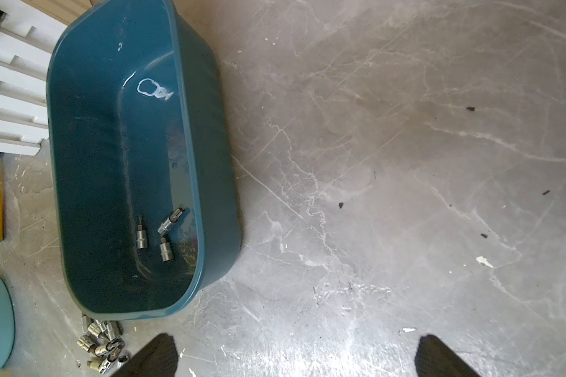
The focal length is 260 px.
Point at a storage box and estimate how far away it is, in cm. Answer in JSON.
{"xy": [90, 129], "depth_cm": 27.3}
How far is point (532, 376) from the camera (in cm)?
16.3
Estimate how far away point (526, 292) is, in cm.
16.4
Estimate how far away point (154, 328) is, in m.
0.284
